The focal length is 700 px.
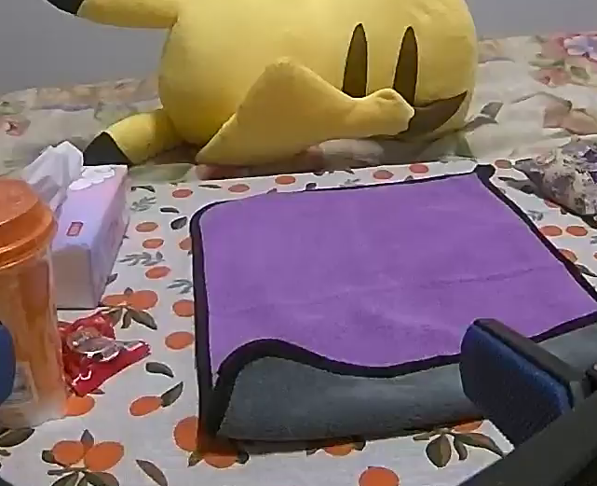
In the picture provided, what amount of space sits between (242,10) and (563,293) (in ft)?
1.543

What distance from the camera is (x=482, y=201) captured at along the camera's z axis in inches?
25.17

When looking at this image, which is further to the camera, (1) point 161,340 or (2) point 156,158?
(2) point 156,158

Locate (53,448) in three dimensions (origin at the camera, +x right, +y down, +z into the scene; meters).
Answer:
(-0.138, 0.121, 0.373)

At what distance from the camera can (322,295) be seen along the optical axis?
511 mm

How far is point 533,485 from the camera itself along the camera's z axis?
0.241 ft

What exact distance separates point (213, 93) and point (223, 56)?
4.3 centimetres

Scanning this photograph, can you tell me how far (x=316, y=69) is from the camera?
2.505 ft

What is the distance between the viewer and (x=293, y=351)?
1.303ft

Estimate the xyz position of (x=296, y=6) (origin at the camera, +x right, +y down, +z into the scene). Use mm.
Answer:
(0, -271, 768)

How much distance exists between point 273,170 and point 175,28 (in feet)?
0.653

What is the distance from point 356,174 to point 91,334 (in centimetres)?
35.9

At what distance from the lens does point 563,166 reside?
64.2 centimetres

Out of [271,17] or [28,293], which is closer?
[28,293]

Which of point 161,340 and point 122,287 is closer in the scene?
point 161,340

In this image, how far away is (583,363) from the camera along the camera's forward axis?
398mm

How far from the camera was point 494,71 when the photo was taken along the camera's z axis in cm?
106.6

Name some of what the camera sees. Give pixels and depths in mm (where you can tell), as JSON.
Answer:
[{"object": "red wrapper", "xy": [101, 350], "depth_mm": 440}, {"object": "purple packet", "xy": [590, 177], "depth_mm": 625}, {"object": "yellow plush toy", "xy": [311, 51]}, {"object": "tissue box", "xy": [88, 229], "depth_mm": 500}, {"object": "purple towel", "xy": [376, 266], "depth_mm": 544}]
